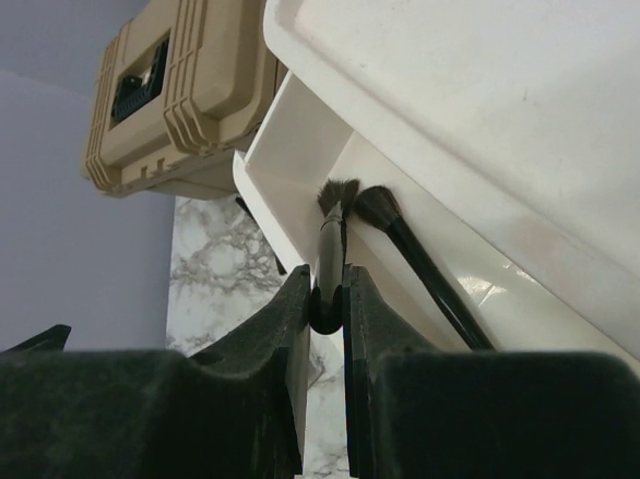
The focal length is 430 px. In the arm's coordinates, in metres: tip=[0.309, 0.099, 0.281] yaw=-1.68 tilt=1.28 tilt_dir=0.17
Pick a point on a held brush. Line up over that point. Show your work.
Held brush: at (328, 250)
Spot straight below the gripper: (479, 299)
Offset right in the image ≈ 0.001 m
Offset up in the image ≈ 0.008 m
Image right, in the arm's axes = (cos(yaw), sin(yaw)) = (cos(-1.68), sin(-1.68)) = (-0.109, -0.994)
Image up, in the arm's axes = (-sin(yaw), cos(yaw)) = (0.994, -0.109)
Move = offset right × image right + offset up × image up = 0.001 × (-0.109, -0.994) + 0.008 × (0.994, -0.109) = (0.008, -0.002) m
Target = tip + move = (0.309, 0.099) + (0.008, -0.002) = (0.317, 0.097) m
Length of the move = √(0.008² + (-0.002)²) = 0.008 m
Already lined up (within 0.02 m)? 0.008 < 0.02, so yes
